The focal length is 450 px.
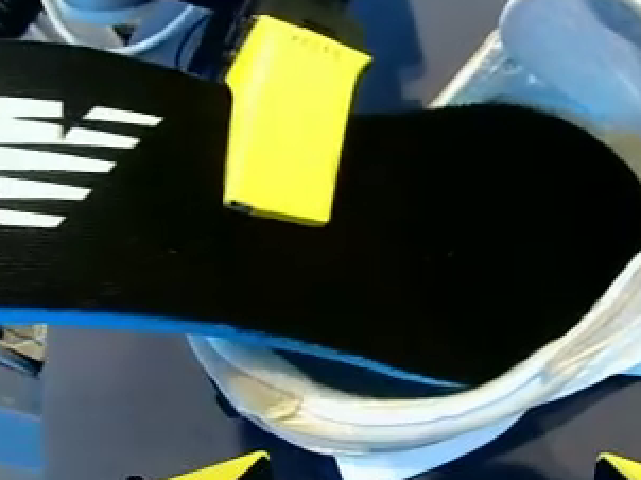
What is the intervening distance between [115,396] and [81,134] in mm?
220

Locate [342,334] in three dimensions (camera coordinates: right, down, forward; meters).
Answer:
(0.004, 0.017, 0.081)

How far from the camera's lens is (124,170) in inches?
2.90

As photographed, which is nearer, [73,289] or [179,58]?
[73,289]

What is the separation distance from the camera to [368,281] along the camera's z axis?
8.6cm

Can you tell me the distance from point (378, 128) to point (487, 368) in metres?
0.058

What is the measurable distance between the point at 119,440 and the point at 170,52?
0.364 m

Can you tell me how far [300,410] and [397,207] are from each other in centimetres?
5.3

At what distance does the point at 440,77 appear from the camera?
0.279 meters

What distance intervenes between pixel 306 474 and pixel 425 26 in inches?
12.37

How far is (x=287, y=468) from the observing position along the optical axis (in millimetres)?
189

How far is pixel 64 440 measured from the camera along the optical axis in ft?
0.799

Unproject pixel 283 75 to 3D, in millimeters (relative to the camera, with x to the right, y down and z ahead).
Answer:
(-9, -32, 84)

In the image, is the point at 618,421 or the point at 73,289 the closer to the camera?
the point at 73,289

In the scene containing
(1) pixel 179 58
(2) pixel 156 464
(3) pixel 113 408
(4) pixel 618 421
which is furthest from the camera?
(1) pixel 179 58

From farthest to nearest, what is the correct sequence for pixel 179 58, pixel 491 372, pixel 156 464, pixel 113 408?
1. pixel 179 58
2. pixel 113 408
3. pixel 156 464
4. pixel 491 372

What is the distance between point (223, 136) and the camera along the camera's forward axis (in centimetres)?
8.5

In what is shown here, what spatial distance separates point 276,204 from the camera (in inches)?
3.24

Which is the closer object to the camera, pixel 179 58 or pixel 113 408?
pixel 113 408

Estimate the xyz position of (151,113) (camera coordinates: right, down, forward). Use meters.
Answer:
(-0.033, -0.024, 0.079)

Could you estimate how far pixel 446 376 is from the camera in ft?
0.285

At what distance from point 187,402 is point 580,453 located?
196 millimetres

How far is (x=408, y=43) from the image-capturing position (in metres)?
0.309
